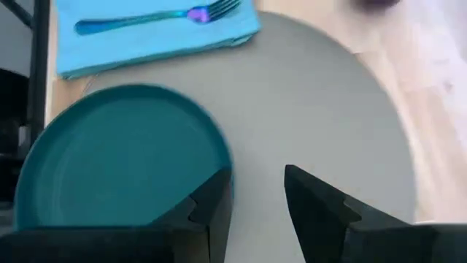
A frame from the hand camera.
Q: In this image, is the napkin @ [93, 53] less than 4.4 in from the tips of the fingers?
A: no
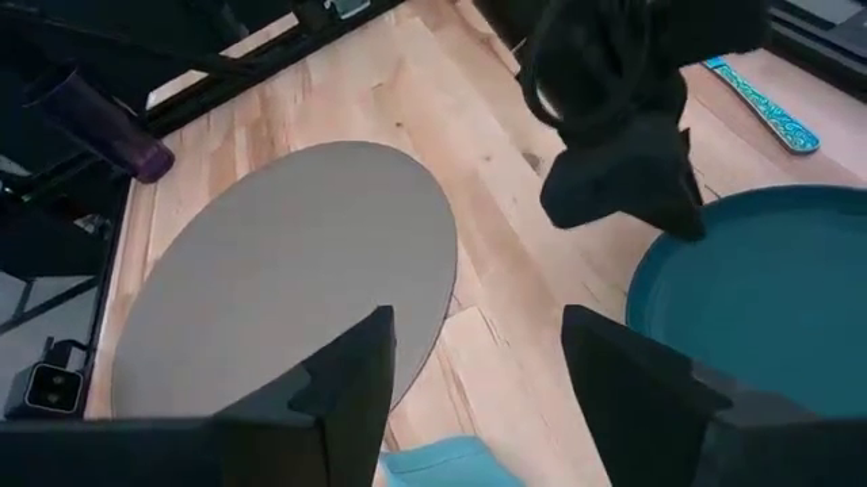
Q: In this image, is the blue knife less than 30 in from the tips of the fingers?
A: yes
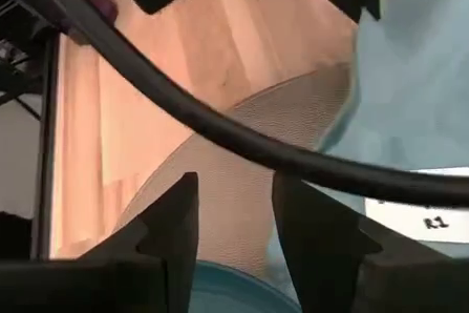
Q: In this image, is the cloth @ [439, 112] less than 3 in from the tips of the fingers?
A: no
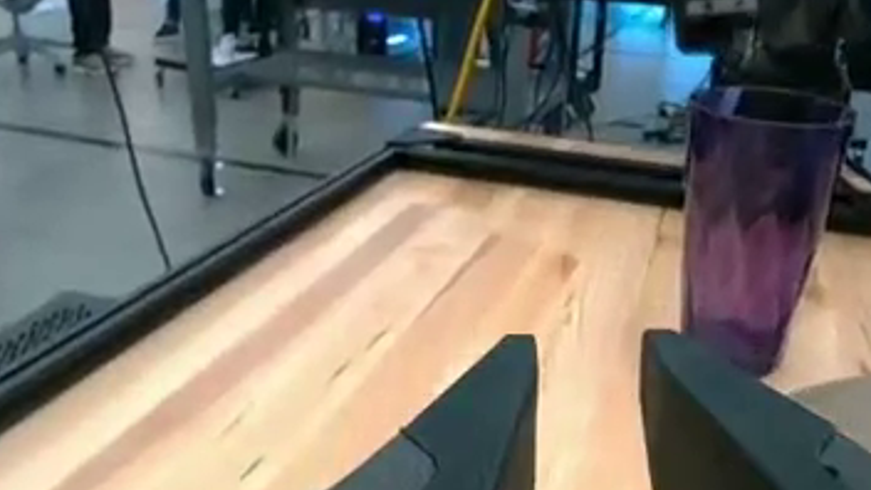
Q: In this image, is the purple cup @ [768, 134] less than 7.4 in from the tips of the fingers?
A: no
